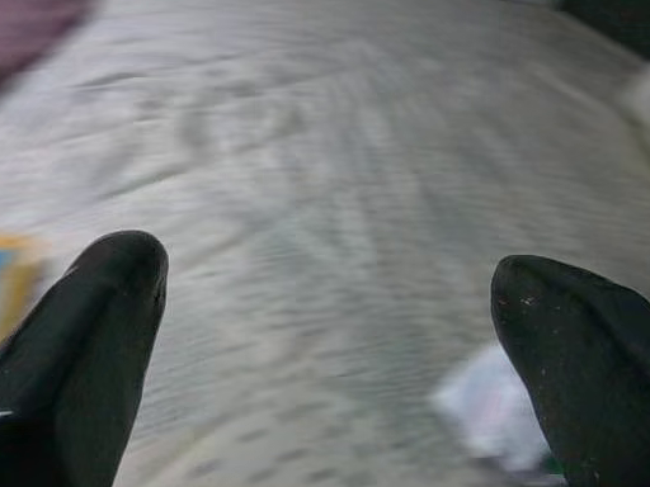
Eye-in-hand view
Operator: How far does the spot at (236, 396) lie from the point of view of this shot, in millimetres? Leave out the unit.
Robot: 272
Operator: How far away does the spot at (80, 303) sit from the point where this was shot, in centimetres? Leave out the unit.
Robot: 6.9
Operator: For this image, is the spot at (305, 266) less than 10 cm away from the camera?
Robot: No.
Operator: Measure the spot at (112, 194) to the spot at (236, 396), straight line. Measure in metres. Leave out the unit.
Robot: 0.201
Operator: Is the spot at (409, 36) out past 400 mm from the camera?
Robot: Yes.
